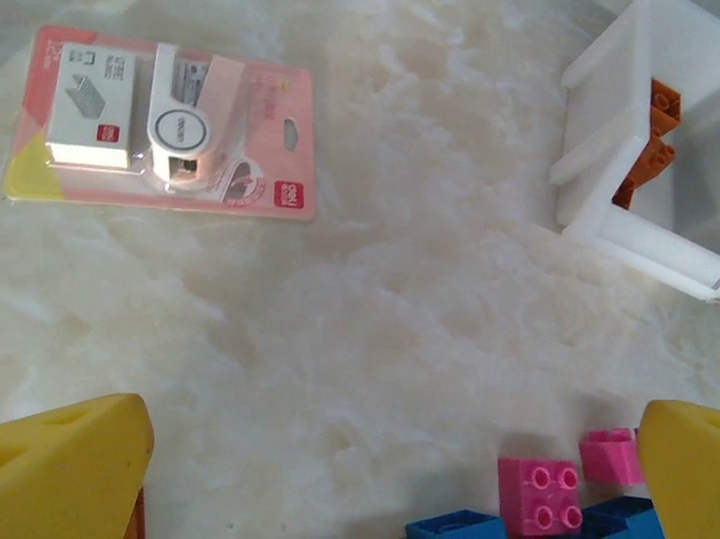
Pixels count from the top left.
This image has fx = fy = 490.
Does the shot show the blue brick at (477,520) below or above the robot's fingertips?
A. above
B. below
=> B.
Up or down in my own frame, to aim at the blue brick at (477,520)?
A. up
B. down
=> B.
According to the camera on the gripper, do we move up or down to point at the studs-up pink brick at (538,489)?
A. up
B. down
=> B.
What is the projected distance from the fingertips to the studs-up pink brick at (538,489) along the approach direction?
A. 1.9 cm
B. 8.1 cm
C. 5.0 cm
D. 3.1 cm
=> B.
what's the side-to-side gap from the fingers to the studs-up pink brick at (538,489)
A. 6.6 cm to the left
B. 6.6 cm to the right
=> B.
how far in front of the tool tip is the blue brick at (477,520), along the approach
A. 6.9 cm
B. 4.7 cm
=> A.
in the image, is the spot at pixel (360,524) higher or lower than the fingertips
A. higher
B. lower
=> B.
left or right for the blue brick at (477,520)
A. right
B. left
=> A.
